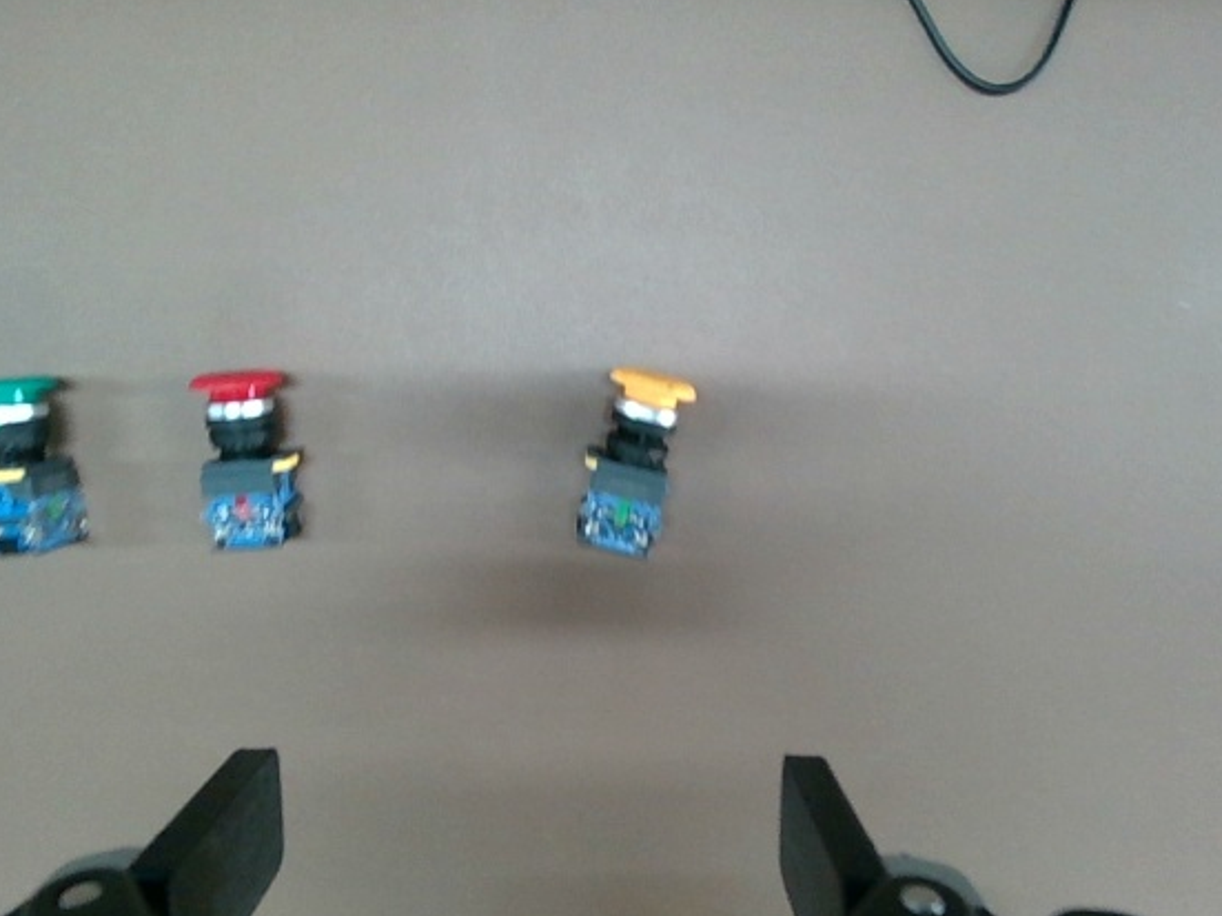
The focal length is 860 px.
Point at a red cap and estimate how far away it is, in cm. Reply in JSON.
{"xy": [238, 384], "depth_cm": 37.0}
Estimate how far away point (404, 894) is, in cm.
44.1
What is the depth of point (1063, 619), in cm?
42.1
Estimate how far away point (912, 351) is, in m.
0.400
